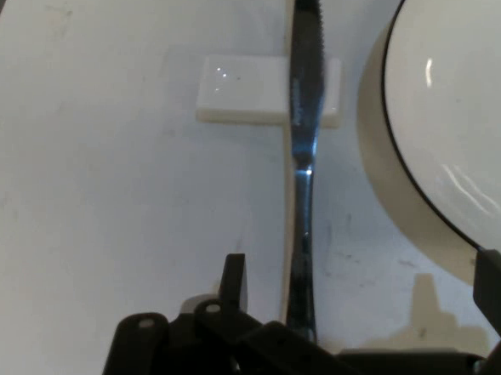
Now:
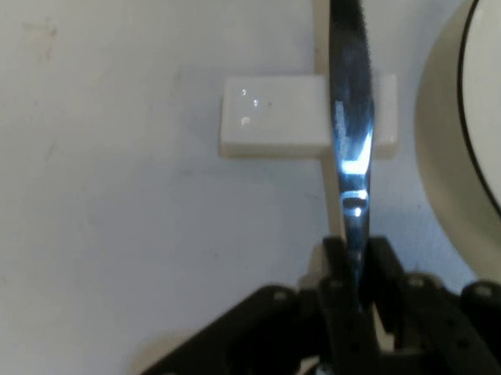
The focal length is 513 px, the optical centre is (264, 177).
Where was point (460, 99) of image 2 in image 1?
[388, 78]
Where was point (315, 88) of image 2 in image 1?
[279, 67]
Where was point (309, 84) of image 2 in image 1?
[273, 64]
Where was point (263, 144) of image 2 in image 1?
[231, 111]
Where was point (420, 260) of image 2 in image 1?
[352, 212]
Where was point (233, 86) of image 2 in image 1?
[211, 62]
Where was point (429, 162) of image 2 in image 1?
[367, 133]
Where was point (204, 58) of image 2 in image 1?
[190, 39]
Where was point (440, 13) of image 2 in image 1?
[389, 10]
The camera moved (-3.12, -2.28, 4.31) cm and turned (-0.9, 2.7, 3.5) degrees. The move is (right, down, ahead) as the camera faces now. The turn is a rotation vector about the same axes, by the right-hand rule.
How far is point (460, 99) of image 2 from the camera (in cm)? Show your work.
Match in image 1: (388, 78)
Lens distortion: small
With the camera's turn undone = (388, 78) rotated by (0.9, -2.7, -3.5) degrees = (357, 64)
Parallax in x = 357 - 460 = -103 px
Pixels from centre = 357 - 264 = 93 px
Depth = (focal length × move right - pixels from centre × move ahead) / parallax = (513 × (-3.12) - 93 × 4.31) / (-103) = (-1600.56 - 400.83) / (-103) = -2001.39 / (-103) = 19.4 cm
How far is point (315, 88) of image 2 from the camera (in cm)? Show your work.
Match in image 1: (279, 67)
Lens distortion: small
With the camera's turn undone = (279, 67) rotated by (0.9, -2.7, -3.5) degrees = (248, 59)
Parallax in x = 248 - 315 = -67 px
Pixels from centre = 248 - 264 = -16 px
Depth = (focal length × move right - pixels from centre × move ahead) / parallax = (513 × (-3.12) - (-16) × 4.31) / (-67) = (-1600.56 - (-68.96)) / (-67) = -1531.6 / (-67) = 22.9 cm
